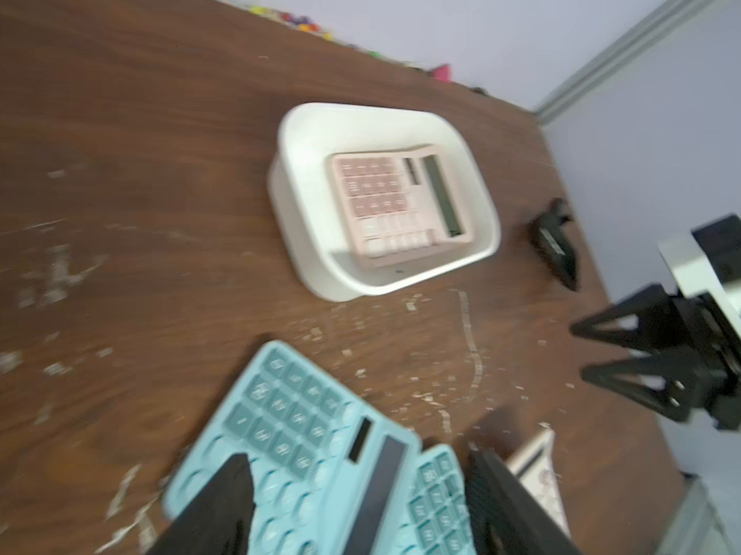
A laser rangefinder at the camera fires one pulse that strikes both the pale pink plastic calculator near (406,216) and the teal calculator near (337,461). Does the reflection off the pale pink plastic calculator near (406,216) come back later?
yes

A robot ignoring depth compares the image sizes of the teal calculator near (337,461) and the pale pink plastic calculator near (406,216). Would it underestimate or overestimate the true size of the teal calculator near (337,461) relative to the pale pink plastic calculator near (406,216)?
overestimate

